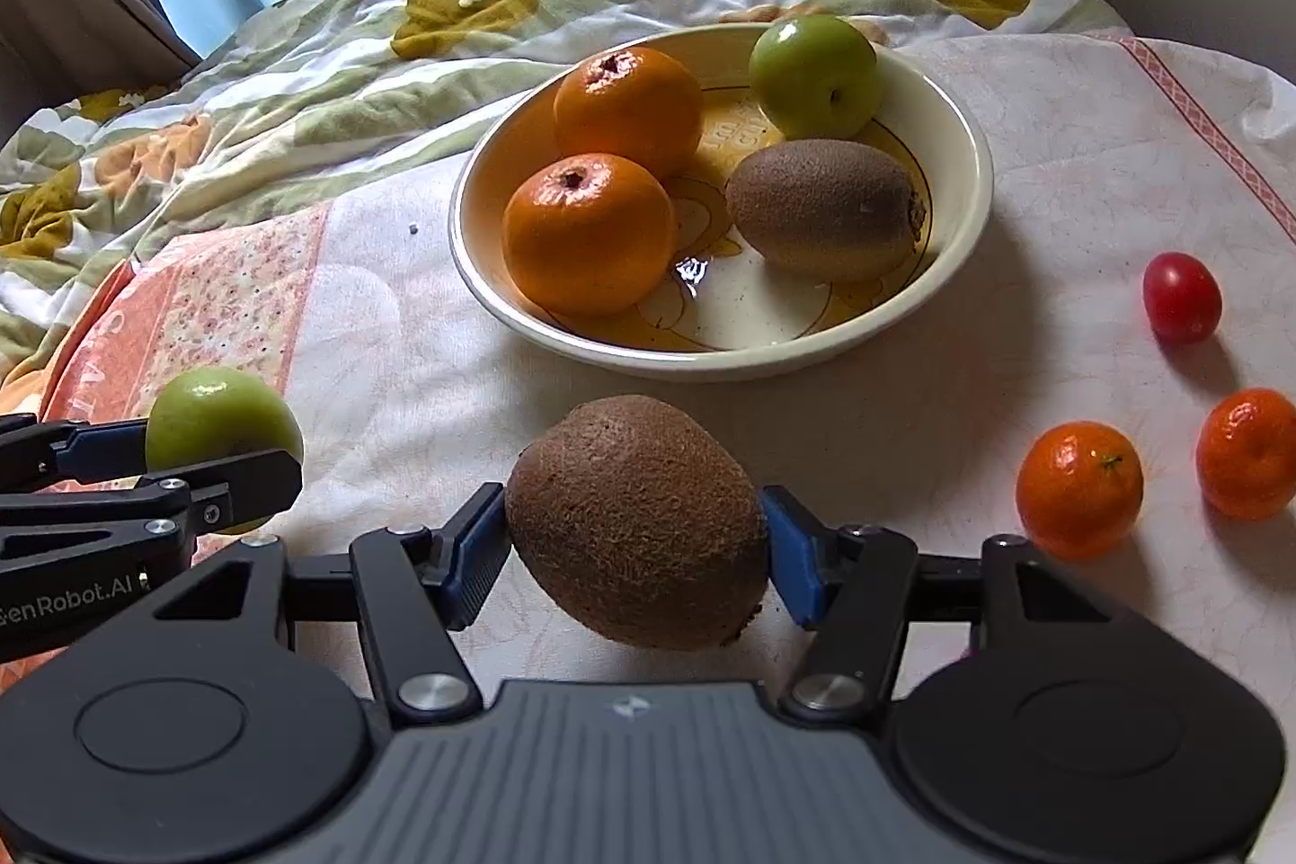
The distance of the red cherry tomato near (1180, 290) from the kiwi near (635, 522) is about 199 millimetres.
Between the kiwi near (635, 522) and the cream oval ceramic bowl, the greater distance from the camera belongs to the cream oval ceramic bowl.
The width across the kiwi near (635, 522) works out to 54 millimetres.
